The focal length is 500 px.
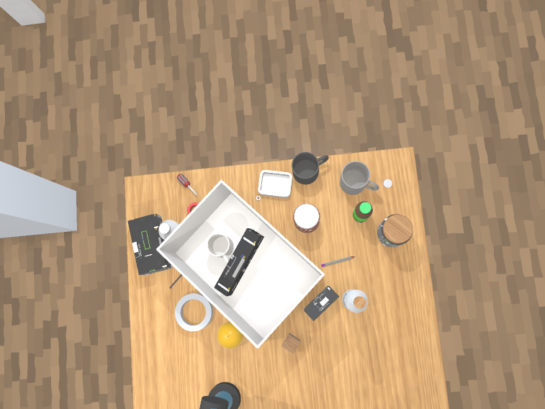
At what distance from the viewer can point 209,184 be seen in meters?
1.55

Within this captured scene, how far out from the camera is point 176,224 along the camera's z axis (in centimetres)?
142.9

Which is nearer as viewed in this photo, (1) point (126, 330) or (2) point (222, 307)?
(2) point (222, 307)

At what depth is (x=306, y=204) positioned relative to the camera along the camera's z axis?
1416 mm

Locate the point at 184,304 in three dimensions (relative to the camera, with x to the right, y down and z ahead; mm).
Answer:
(-262, 297, 1489)

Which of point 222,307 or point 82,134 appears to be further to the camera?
point 82,134

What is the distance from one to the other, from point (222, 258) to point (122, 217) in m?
1.20

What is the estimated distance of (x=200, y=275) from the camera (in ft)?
4.93

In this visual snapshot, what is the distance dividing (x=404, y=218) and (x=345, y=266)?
23.2 centimetres

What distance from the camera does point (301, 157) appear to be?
4.898 feet

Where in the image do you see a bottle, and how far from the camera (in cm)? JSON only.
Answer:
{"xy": [355, 300], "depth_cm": 123.4}

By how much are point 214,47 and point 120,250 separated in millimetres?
1161

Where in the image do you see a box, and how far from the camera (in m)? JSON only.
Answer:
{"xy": [321, 302], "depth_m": 1.285}

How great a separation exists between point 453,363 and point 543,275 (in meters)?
0.59

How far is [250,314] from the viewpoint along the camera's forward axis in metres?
1.47

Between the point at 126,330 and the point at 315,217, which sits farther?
the point at 126,330

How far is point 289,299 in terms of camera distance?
1.47 metres

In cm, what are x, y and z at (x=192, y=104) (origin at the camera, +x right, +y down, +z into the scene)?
(-41.5, -51.8, 259.7)

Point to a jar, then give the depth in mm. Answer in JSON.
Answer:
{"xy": [394, 230], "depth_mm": 1367}

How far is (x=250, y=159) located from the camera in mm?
2526
